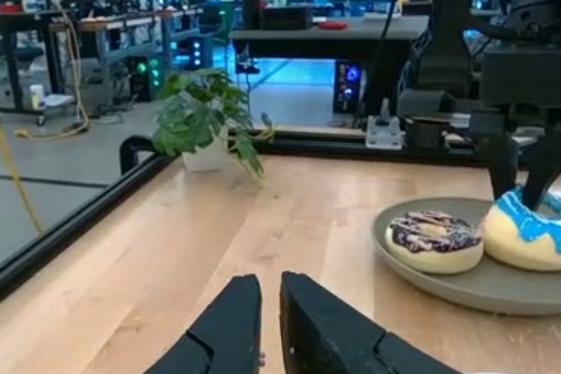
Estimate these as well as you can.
1. Could the fingertips reach the tiny blue donut at (552, 239) by traveling at most 200 millimetres in a straight line? Format: JSON
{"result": false}
2. Taking the tiny blue donut at (552, 239) as the fixed target, in which direction, right or left, must the brown drizzled donut at (461, 237) travel within the frame? Format: JSON
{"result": "right"}
3. Tell me the move, in the camera's own directions (left/right, up/down, forward/back), that brings the grey plate at (497, 288) to where the brown drizzled donut at (461, 237) is. Give it in mm. No need to be exact. Count right and up and forward as positive. Format: JSON
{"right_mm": -17, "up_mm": 38, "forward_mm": 24}
